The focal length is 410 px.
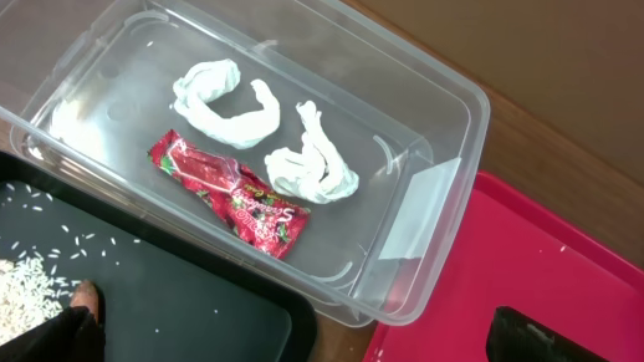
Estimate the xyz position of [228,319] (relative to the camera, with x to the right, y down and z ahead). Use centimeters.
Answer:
(-7.3, 10.6, 30.5)

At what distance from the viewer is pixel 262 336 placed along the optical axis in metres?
0.309

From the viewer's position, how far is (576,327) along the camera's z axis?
39.1 centimetres

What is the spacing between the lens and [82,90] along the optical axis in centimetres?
31.9

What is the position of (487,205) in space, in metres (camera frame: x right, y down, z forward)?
(0.160, 0.024, 0.401)

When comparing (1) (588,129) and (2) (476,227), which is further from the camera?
(1) (588,129)

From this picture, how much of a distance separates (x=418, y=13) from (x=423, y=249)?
0.839 ft

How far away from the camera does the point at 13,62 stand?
265 mm

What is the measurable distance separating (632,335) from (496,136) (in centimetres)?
23.1

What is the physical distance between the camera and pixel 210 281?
0.308 m

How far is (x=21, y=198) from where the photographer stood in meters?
0.285

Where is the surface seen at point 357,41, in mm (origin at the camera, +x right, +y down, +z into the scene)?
(27, -106, 312)

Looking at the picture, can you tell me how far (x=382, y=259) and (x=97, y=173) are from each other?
0.215 metres

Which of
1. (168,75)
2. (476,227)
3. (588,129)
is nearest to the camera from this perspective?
(168,75)

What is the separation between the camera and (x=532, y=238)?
40.6 cm

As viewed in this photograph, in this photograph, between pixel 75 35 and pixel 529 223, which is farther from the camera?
pixel 529 223

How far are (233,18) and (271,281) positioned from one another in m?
0.229

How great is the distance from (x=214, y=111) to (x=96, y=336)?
0.273m

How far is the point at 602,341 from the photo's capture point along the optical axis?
0.395 meters

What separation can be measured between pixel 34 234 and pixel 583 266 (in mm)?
491

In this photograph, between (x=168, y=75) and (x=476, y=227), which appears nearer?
(x=168, y=75)

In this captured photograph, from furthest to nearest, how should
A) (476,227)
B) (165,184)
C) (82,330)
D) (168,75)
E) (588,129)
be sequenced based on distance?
(588,129), (476,227), (168,75), (165,184), (82,330)

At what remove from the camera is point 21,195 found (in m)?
0.285
